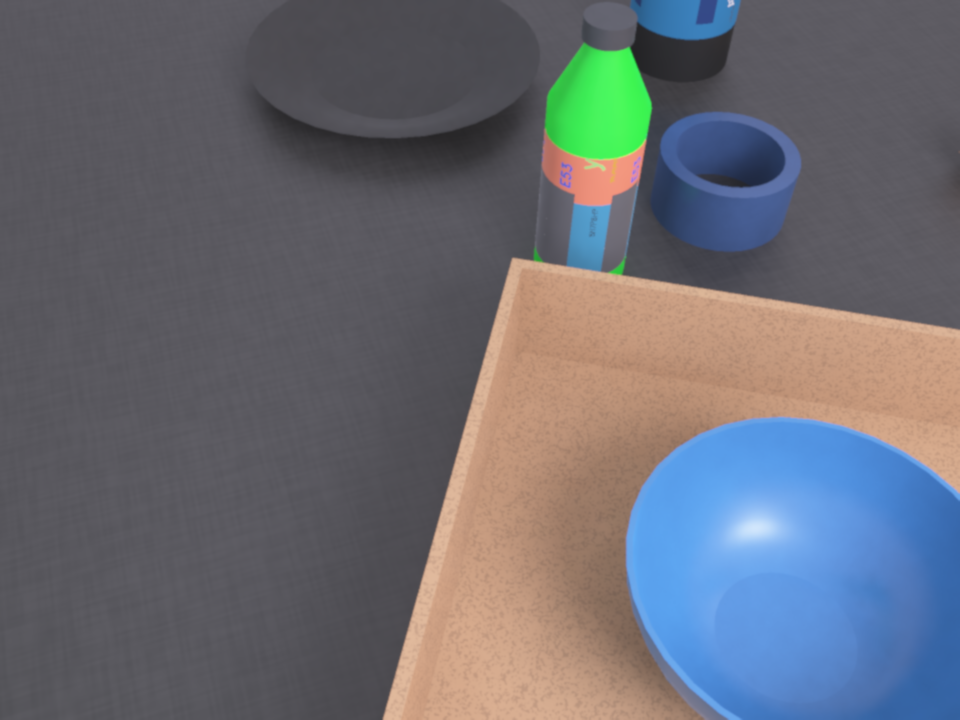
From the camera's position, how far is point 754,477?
21.57 inches

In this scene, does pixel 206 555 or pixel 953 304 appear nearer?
pixel 206 555

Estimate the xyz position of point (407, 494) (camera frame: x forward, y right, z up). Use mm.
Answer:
(581, -41, -76)

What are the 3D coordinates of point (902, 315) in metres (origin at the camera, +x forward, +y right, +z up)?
(0.685, 0.280, 0.030)

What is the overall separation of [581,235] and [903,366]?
20.6cm

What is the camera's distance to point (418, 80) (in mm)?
846

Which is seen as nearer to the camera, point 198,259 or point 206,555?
point 206,555

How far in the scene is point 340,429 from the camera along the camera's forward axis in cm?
61.0

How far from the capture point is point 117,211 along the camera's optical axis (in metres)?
0.735

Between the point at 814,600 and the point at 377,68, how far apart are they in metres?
0.552

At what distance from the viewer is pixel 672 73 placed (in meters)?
0.855

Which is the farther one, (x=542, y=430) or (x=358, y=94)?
(x=358, y=94)

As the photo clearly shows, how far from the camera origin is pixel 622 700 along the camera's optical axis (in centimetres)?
50.1

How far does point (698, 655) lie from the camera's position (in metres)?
0.510

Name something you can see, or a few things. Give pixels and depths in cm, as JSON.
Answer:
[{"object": "bottle", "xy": [593, 148], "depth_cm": 60.3}, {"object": "bowl", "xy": [799, 575], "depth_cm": 54.4}]

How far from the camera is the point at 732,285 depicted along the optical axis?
700mm

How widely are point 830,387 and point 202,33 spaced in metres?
0.606

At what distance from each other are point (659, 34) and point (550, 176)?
0.269 metres
